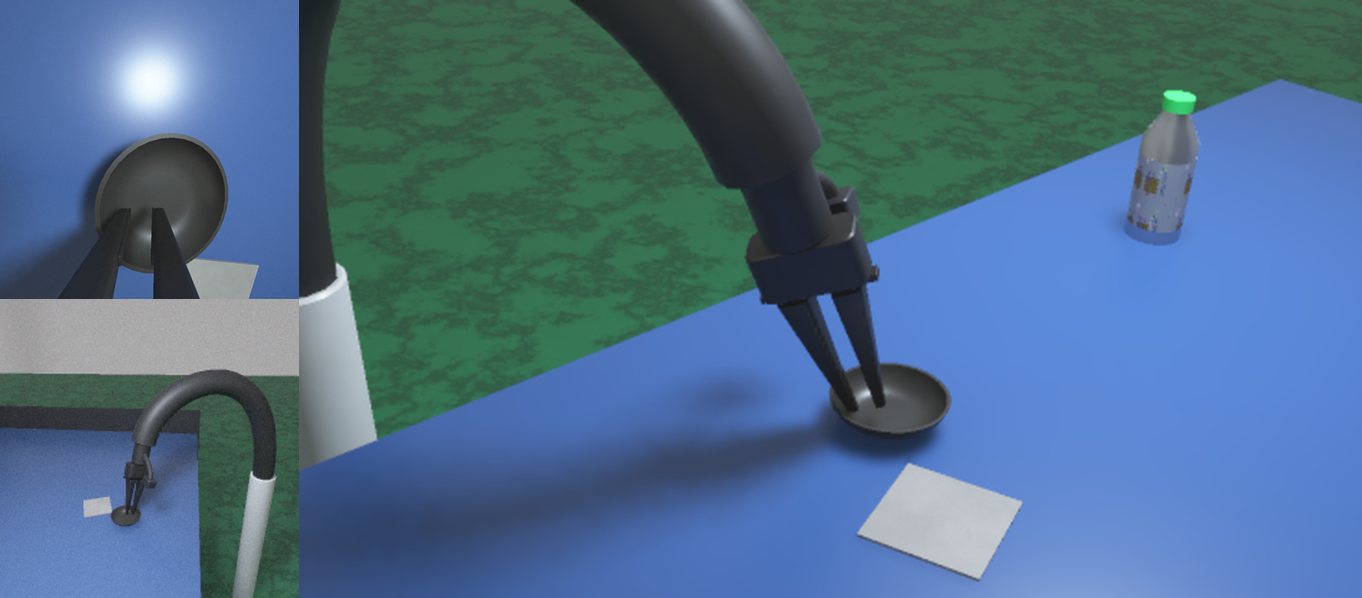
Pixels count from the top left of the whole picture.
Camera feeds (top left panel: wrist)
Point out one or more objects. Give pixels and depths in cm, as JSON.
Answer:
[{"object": "bowl", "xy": [168, 185], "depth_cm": 14.9}]

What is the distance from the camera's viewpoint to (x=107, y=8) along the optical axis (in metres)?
0.127

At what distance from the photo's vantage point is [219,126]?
16.2 centimetres

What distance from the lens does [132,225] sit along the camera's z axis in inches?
5.61

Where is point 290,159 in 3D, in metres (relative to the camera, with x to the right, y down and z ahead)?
(0.140, 0.010, 0.192)

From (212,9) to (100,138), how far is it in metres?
0.128

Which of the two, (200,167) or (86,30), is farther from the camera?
(200,167)

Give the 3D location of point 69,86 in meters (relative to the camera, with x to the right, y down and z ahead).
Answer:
(-0.049, -0.039, 0.125)

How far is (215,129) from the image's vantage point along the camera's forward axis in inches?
6.35

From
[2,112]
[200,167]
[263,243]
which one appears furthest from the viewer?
[263,243]

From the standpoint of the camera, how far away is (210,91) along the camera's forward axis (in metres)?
0.156

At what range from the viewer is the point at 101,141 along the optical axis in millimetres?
135

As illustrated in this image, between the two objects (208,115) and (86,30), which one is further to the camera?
(208,115)

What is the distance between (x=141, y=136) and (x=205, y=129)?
0.176 feet

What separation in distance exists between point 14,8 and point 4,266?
0.495 feet

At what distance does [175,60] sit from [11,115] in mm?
111

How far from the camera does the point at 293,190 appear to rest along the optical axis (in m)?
0.198

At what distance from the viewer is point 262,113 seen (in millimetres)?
175
